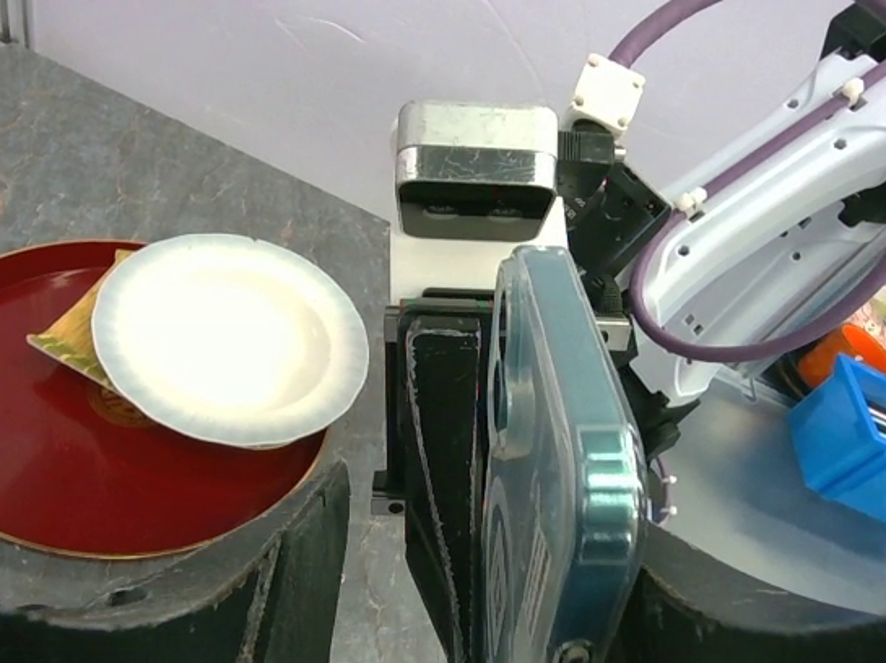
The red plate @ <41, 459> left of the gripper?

Yes

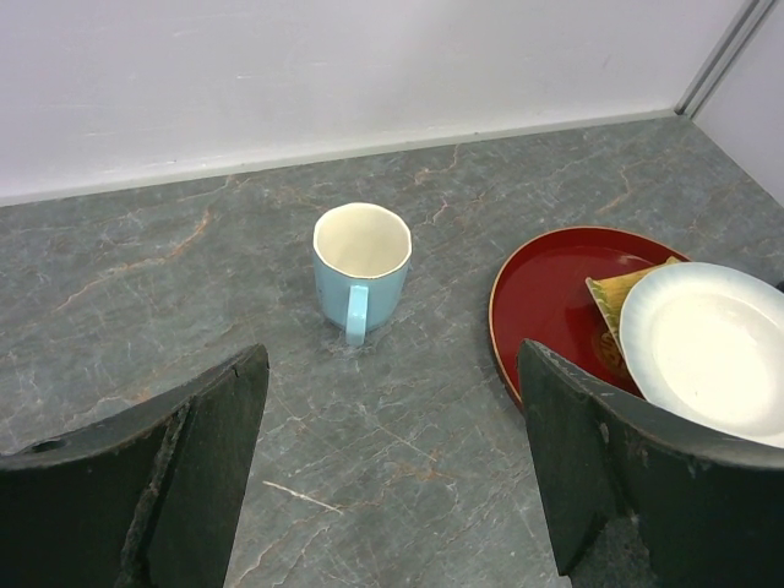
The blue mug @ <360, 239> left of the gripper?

Yes

